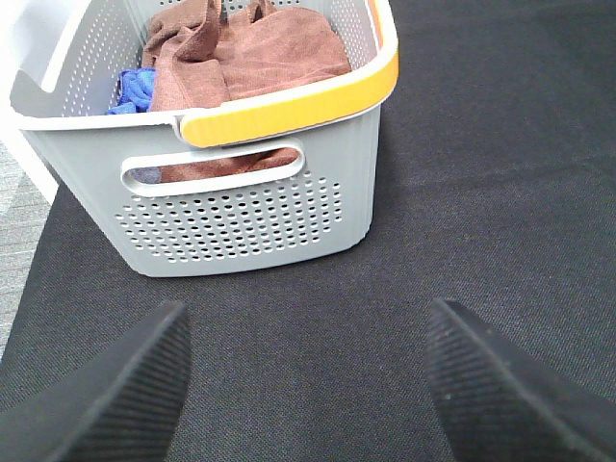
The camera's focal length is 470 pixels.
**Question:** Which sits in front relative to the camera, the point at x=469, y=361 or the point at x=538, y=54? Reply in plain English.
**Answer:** That's the point at x=469, y=361.

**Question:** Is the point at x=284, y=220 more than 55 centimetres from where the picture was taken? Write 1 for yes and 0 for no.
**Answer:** 0

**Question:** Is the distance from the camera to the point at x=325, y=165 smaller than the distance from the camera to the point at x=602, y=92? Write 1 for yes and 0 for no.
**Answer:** 1

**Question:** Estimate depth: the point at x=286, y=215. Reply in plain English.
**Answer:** The point at x=286, y=215 sits about 37.6 centimetres away.

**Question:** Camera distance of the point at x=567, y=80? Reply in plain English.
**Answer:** I'd say 56.1 centimetres.

